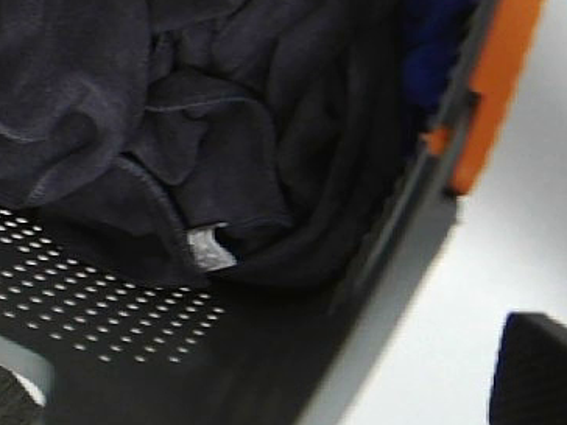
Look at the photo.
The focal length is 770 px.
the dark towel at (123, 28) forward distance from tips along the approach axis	21.5 cm
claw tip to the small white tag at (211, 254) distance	23.1 cm
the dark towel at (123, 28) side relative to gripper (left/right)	Left
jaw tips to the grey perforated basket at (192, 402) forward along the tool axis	12.0 cm
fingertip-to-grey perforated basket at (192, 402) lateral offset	0.2 cm right
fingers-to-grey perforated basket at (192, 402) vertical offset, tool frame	9.8 cm down
